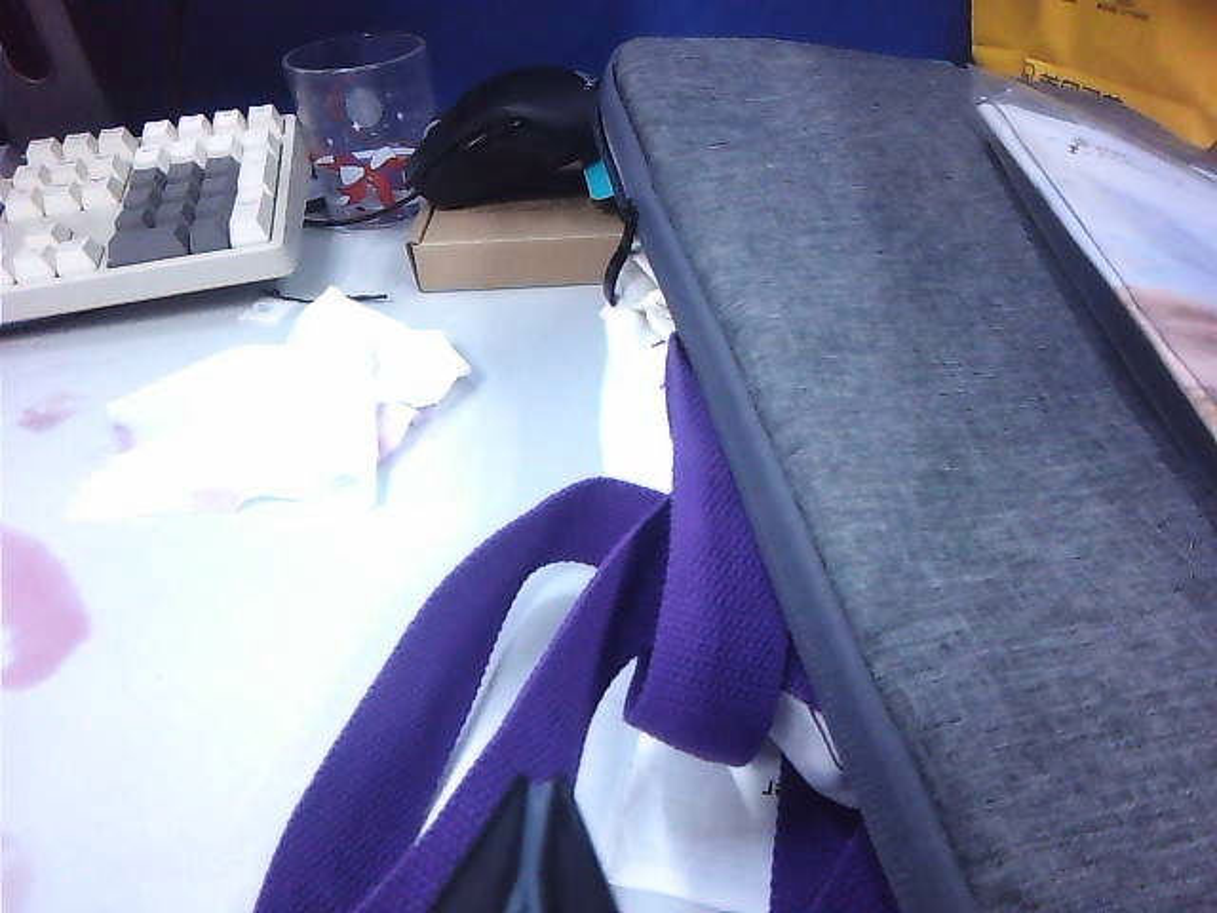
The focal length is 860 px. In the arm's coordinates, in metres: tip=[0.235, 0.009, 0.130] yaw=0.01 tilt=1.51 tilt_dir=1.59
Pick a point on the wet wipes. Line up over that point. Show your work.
Wet wipes: at (269, 417)
Going straight down, the gripper lands: below the picture
Gap right in the picture ≈ -0.156 m
Gap up in the picture ≈ 0.250 m
Picture right, in the arm's axes = (cos(yaw), sin(yaw)) = (cos(0.01), sin(0.01)) = (1.000, 0.010)
Picture up, in the arm's axes = (-sin(yaw), cos(yaw)) = (-0.010, 1.000)
Move = gap right × picture right + gap up × picture up = -0.156 × (1.000, 0.010) + 0.250 × (-0.010, 1.000) = (-0.159, 0.248) m
Target = tip + move = (0.235, 0.009) + (-0.159, 0.248) = (0.076, 0.257) m
Length of the move = √((-0.159)² + 0.248²) = 0.295 m
Lined up already (within 0.02 m)? 0.295 ≥ 0.02, so no
